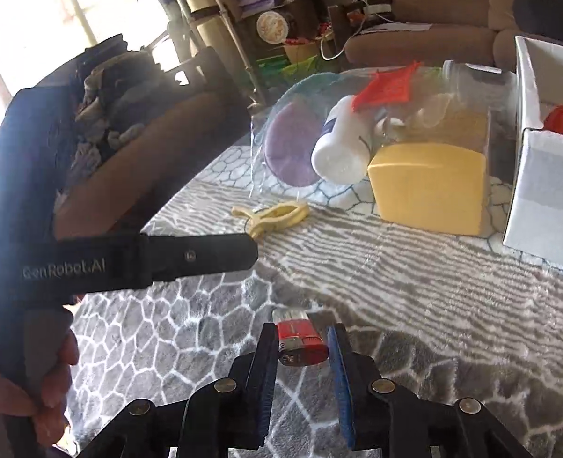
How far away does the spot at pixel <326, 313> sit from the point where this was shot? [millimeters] From where the picture was taken, the spot at pixel <326, 313> is about 187 mm away.
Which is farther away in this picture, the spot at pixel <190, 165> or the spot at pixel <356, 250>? Depth comparison of the spot at pixel <190, 165> and the spot at pixel <356, 250>: the farther is the spot at pixel <190, 165>.
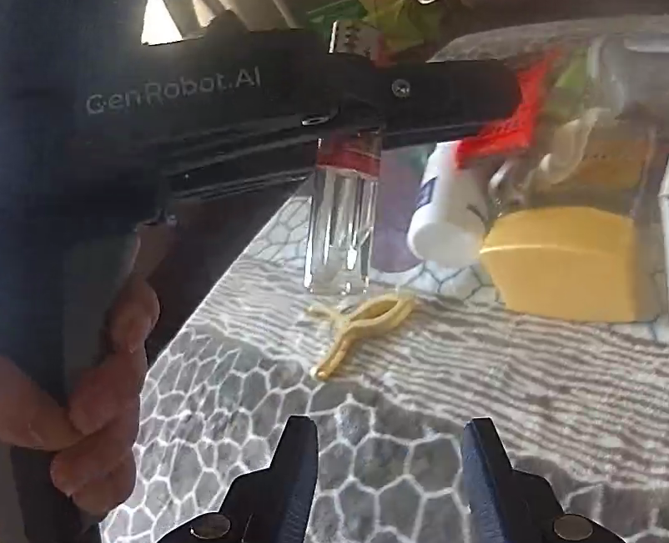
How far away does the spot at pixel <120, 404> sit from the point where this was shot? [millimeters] From where the picture was taken, the spot at pixel <120, 404> is about 115 mm away.
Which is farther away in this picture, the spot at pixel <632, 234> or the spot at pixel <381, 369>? Depth comparison of the spot at pixel <632, 234> and the spot at pixel <381, 369>: the farther is the spot at pixel <381, 369>.
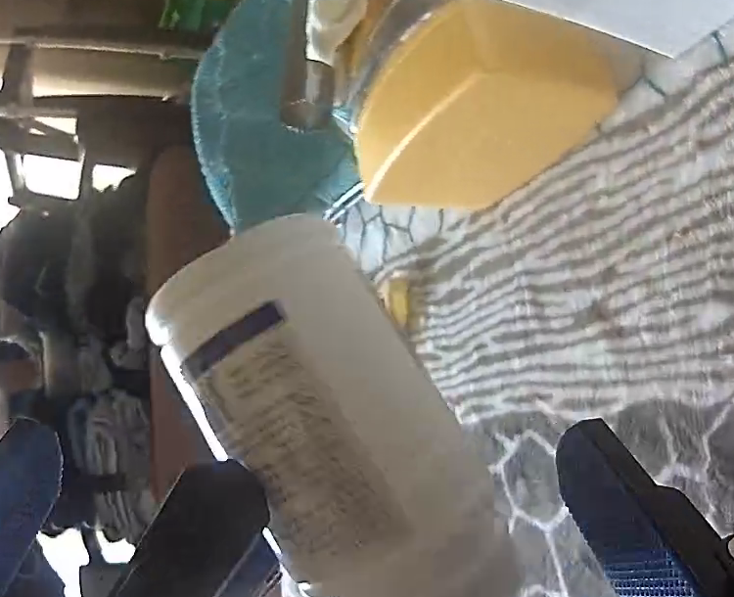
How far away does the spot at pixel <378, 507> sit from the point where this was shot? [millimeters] From where the picture was taken, the spot at pixel <378, 507> is about 104 mm away.
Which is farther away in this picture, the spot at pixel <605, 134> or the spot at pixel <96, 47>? Depth comparison of the spot at pixel <605, 134> and the spot at pixel <96, 47>: the farther is the spot at pixel <96, 47>.
